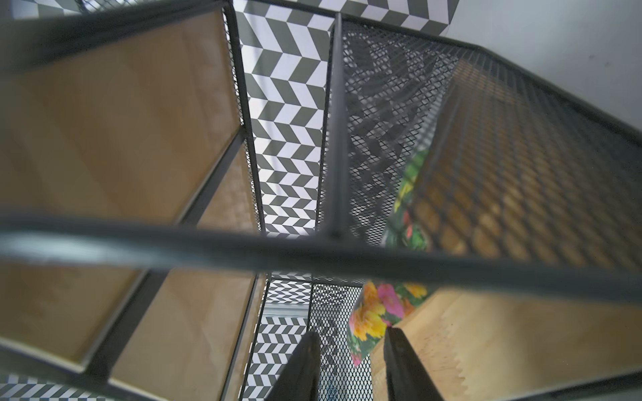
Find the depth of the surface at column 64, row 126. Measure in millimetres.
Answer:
63 mm
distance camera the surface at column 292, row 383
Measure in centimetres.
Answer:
6.7 cm
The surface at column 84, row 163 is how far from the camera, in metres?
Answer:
0.071 m
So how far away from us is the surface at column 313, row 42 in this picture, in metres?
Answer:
0.216 m
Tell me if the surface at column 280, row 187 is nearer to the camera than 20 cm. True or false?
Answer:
false
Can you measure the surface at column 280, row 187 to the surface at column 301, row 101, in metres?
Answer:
0.142 m
